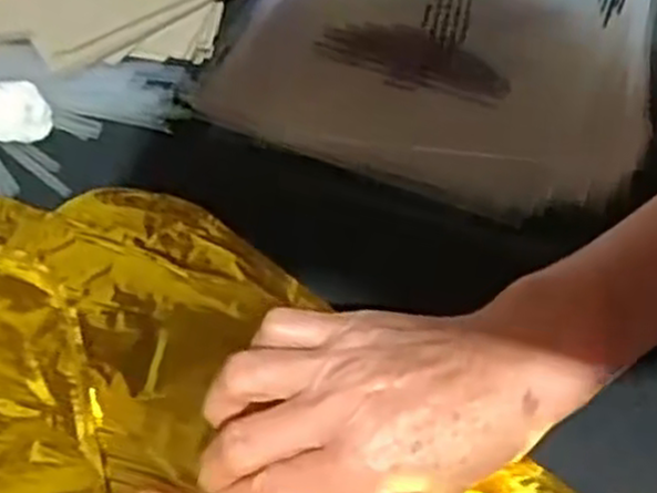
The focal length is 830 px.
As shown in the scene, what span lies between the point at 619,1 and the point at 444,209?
0.179 meters

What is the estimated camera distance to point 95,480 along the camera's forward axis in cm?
39.4

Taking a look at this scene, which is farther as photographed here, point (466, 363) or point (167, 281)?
point (167, 281)

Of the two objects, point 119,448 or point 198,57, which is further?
point 198,57

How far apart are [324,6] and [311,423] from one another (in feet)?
0.922

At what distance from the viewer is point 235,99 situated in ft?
1.595

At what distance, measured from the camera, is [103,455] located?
0.399 m

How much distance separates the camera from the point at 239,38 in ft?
1.686

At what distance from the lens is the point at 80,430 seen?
0.402 m

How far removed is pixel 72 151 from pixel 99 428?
17.3 centimetres

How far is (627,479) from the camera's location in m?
0.354

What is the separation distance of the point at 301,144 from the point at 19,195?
0.154m

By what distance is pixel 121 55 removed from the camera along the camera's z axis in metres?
0.506

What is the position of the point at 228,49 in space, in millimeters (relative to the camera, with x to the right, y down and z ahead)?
(-56, -117, 511)

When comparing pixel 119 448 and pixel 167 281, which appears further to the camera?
pixel 167 281

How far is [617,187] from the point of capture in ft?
1.361

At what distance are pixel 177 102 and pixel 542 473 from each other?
0.947ft

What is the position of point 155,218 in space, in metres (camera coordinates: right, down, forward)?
(-0.087, -0.015, 0.461)

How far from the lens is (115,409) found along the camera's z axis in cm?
40.6

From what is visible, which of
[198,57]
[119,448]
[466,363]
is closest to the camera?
[466,363]

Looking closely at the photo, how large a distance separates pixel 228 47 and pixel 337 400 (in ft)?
0.869

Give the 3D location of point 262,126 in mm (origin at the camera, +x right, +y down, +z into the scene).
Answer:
(-34, -66, 472)

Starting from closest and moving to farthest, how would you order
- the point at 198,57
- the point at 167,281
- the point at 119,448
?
the point at 119,448
the point at 167,281
the point at 198,57
